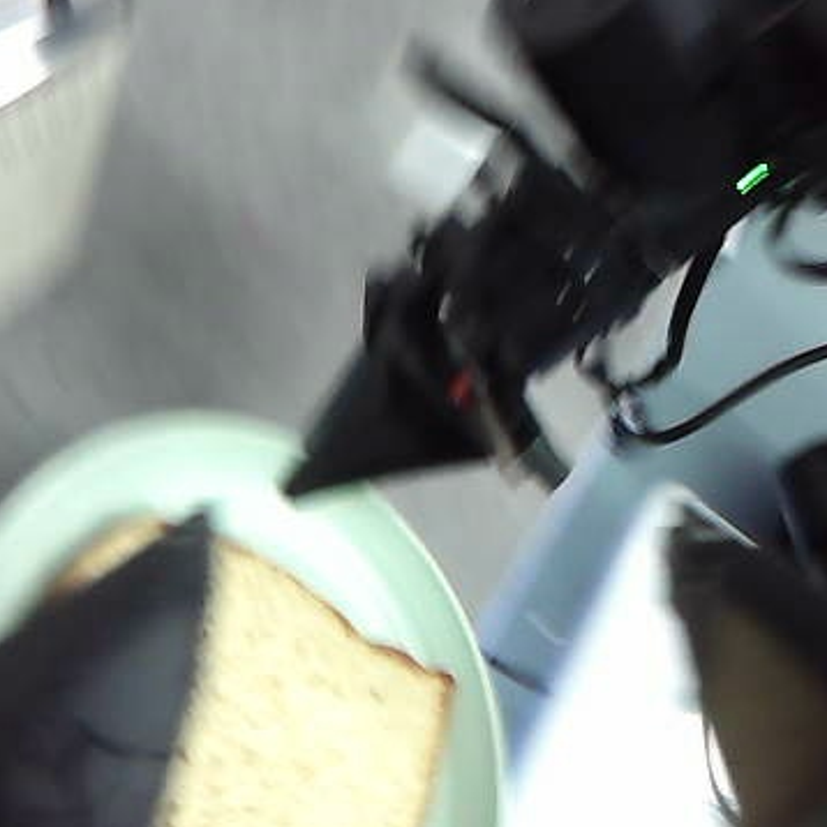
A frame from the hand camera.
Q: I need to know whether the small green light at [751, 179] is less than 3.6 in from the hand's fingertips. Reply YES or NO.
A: NO
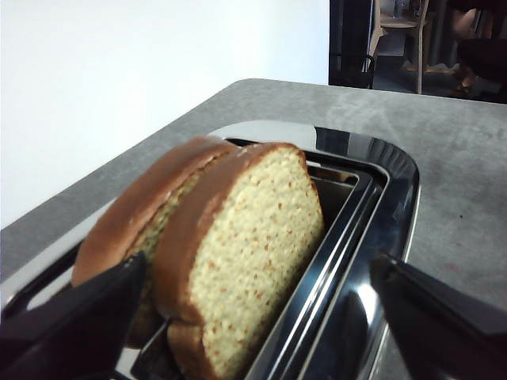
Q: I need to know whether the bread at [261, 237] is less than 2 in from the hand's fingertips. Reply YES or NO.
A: YES
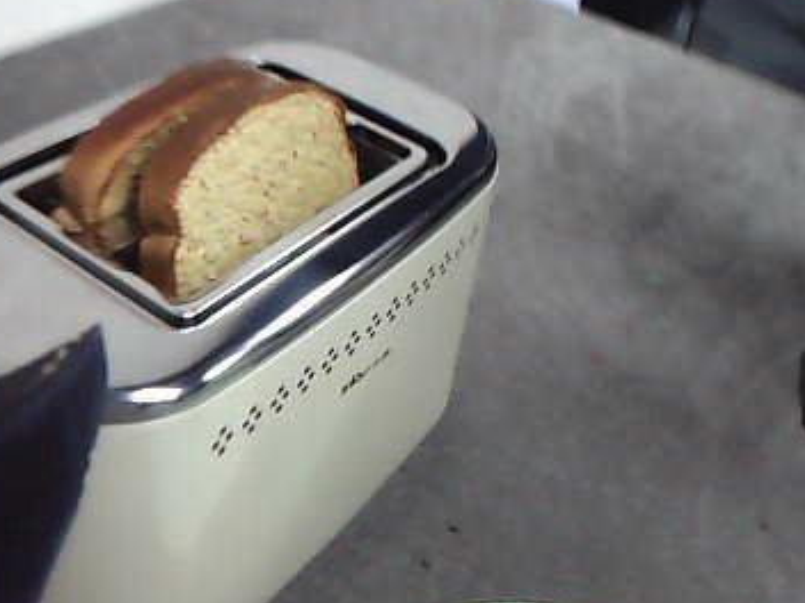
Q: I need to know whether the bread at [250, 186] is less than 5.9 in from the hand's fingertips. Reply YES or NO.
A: NO
